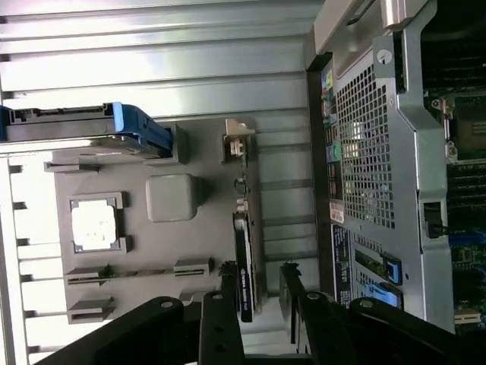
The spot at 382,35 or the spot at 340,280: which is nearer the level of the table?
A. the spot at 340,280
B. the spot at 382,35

A. the spot at 340,280

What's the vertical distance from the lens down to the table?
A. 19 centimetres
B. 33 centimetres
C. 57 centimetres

B. 33 centimetres

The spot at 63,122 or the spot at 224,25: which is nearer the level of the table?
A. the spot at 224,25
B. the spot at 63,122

A. the spot at 224,25

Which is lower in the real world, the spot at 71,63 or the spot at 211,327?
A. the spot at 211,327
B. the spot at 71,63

B. the spot at 71,63

